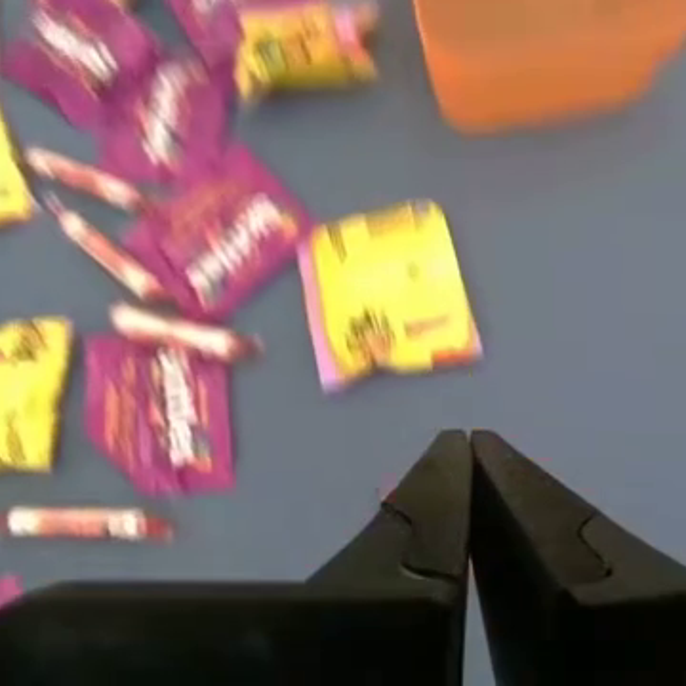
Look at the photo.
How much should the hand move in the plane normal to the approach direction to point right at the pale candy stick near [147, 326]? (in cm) left 14.2 cm, down 4.1 cm
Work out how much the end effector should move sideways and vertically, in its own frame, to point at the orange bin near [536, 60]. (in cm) right 4.1 cm, up 7.8 cm
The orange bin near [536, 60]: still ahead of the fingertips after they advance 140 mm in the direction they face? yes
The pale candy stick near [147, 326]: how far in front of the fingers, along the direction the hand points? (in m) approx. 0.189 m
